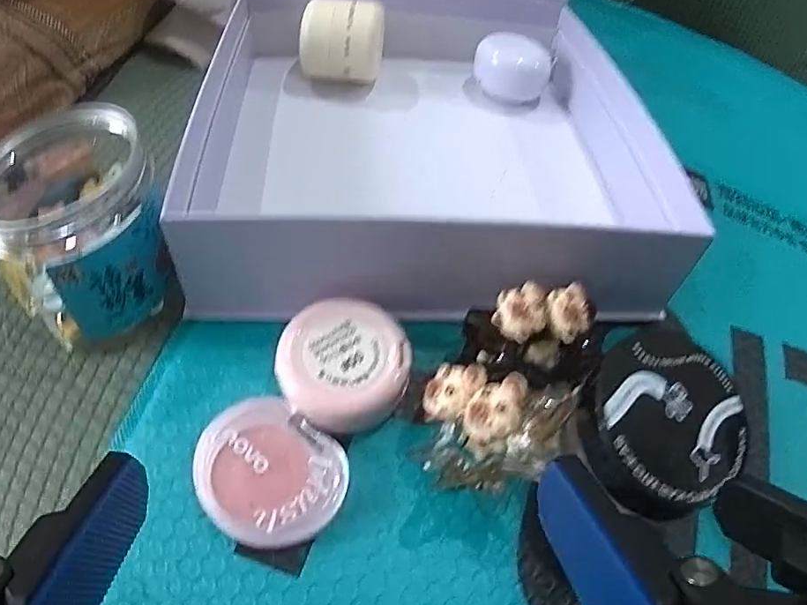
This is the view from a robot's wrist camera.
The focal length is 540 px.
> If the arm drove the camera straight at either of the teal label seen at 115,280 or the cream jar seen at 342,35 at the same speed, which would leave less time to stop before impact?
The teal label
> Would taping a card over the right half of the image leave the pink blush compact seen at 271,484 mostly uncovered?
Yes
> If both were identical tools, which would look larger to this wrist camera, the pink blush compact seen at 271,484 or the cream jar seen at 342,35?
The pink blush compact
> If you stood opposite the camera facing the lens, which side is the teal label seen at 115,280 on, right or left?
Right
